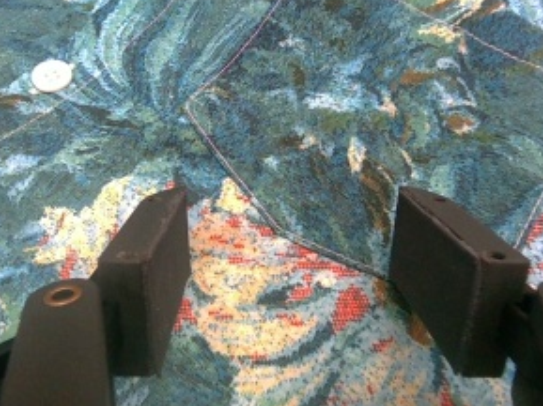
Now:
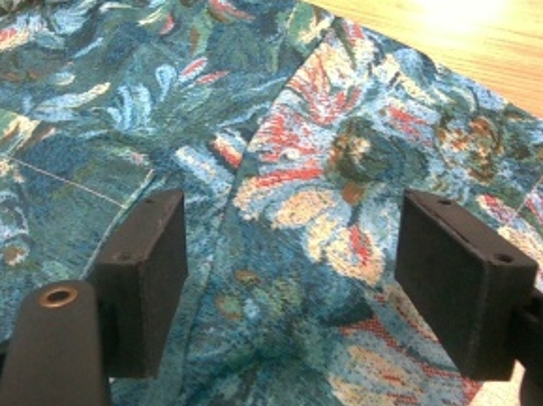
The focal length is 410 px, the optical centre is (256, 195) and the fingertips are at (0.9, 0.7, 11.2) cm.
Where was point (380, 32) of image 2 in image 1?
out of view
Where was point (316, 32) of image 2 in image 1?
out of view
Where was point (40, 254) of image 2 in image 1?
[501, 127]
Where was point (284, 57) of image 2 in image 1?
out of view
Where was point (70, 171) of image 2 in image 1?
[522, 52]
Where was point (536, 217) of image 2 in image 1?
out of view
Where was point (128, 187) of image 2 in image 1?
out of view
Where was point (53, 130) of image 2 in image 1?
[503, 6]
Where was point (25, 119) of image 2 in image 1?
out of view
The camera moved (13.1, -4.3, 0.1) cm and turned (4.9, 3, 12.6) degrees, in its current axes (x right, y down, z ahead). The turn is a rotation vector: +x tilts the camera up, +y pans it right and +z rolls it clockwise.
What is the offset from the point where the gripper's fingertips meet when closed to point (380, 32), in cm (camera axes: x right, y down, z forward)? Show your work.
In image 1: out of view, so can't triangulate
Depth by eye ≈ 17.2 cm
Right of the camera = (x - centre x) × depth / focal length = (380 - 256) × 17.2 / 410 = 5.2 cm
Down from the camera = (y - centre y) × depth / focal length = (32 - 195) × 17.2 / 410 = -6.8 cm
From the fingertips = (right, down, depth) - fingertips = (5.2, -6.8, 17.2) - (0.9, 0.7, 11.2) = (4.3, -7.5, 6.0) cm
Would the fingertips close on that exact spot? no
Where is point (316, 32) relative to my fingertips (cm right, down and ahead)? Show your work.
In image 1: out of view, so can't triangulate
Depth by eye ≈ 17.7 cm
Right of the camera = (x - centre x) × depth / focal length = (316 - 256) × 17.7 / 410 = 2.6 cm
Down from the camera = (y - centre y) × depth / focal length = (32 - 195) × 17.7 / 410 = -7.0 cm
From the fingertips = (right, down, depth) - fingertips = (2.6, -7.0, 17.7) - (0.9, 0.7, 11.2) = (1.7, -7.7, 6.5) cm
Would the fingertips close on that exact spot? no
